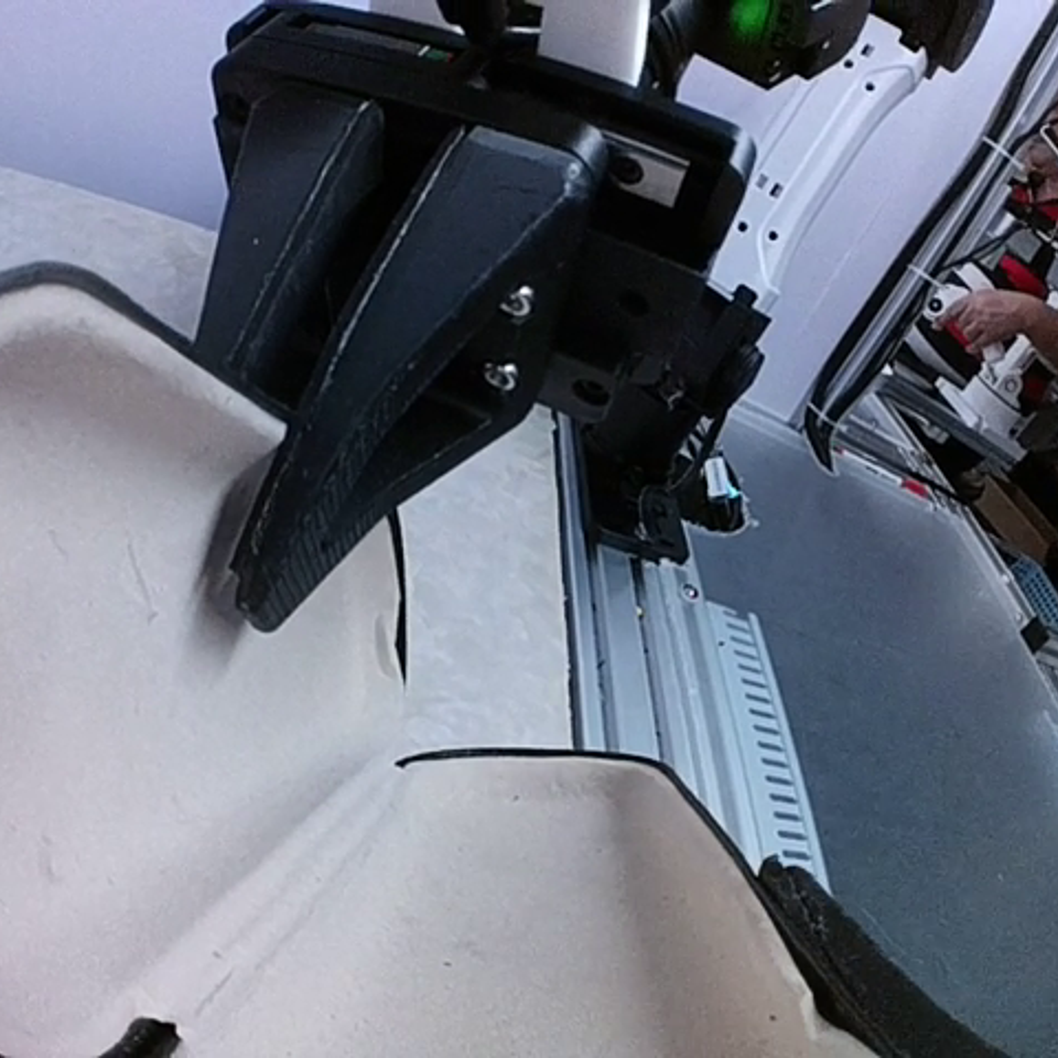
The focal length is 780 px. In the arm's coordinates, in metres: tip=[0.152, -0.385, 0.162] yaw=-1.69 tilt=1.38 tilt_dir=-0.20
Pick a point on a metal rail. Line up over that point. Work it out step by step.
Metal rail: pixel (691, 664)
Going straight down, the gripper lands: below the image
Gap right in the image ≈ 0.167 m
Gap up in the image ≈ 0.232 m
Image right, in the arm's axes = (cos(yaw), sin(yaw)) = (cos(-1.69), sin(-1.69)) = (-0.119, -0.993)
Image up, in the arm's axes = (-sin(yaw), cos(yaw)) = (0.993, -0.119)
Move = gap right × image right + gap up × image up = 0.167 × (-0.119, -0.993) + 0.232 × (0.993, -0.119) = (0.211, -0.193) m
New position = tip + move = (0.152, -0.385) + (0.211, -0.193) = (0.363, -0.578) m
Length of the move = √(0.211² + (-0.193)²) = 0.286 m
Lined up to begin with (within 0.02 m)? 0.286 ≥ 0.02, so no
